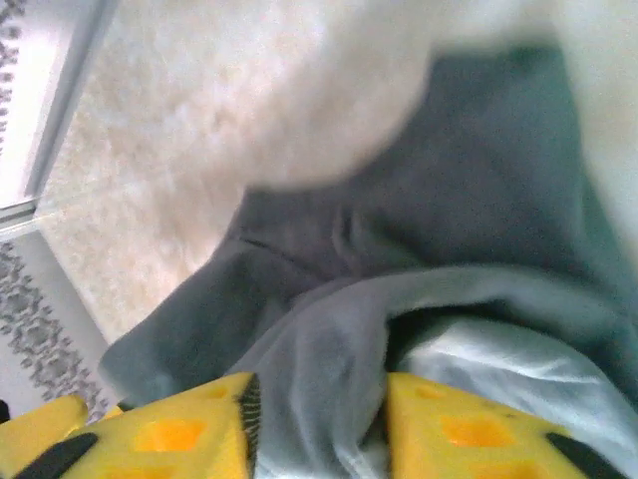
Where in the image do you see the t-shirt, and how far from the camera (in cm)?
(449,221), 18.1 cm

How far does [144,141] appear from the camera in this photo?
329 mm

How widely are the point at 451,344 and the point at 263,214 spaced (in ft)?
0.506

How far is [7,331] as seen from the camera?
59.3cm

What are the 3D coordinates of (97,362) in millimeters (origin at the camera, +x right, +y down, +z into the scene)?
(-375, 201, 656)

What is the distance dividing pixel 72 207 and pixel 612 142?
54.4 centimetres

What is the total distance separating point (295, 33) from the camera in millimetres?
202

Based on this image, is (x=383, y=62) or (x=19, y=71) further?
(x=19, y=71)

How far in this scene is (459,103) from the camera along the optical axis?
0.164 meters

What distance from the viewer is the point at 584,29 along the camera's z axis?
133 mm

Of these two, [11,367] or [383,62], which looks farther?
[11,367]

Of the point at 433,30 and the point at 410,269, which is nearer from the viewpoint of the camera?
the point at 433,30

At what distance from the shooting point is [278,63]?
0.215 meters

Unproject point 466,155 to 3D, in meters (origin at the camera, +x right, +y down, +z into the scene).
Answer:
(0.063, -0.038, 0.167)

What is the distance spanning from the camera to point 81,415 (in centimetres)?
18.6

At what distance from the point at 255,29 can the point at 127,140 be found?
0.622 feet

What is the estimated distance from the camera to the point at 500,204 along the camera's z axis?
0.165m
